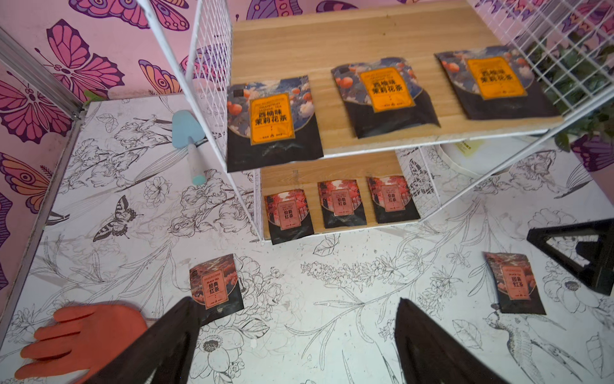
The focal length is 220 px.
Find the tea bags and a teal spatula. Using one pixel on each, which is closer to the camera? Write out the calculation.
Tea bags: pixel (385, 93), depth ≈ 19.9 cm
Teal spatula: pixel (185, 130), depth ≈ 48.9 cm
Compare the depths: 19.9 < 48.9
Closer: tea bags
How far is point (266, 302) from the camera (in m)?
0.354
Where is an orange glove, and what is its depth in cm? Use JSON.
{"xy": [83, 335], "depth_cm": 32.4}
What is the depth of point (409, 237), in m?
0.392
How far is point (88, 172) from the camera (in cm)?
45.7
